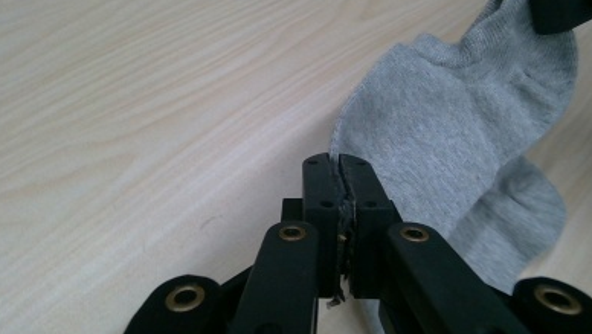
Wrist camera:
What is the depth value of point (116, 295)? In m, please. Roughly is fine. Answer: 0.15 m.
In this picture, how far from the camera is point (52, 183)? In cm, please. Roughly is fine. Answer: Close to 17 cm.
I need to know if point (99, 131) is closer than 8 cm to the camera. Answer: No
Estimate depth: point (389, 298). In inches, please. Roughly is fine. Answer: 3 in or so.
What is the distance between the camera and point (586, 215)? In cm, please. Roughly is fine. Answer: 19 cm.
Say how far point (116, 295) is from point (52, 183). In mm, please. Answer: 71 mm
